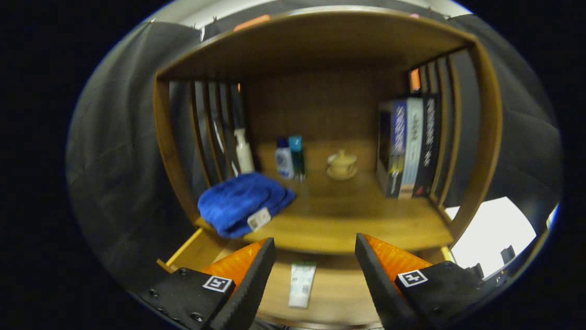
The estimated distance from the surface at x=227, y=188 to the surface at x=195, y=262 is 22.9 cm.
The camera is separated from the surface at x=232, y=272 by 8.8 cm.
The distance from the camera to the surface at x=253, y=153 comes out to 66.1 cm.
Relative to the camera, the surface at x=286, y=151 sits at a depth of 51.9 cm.
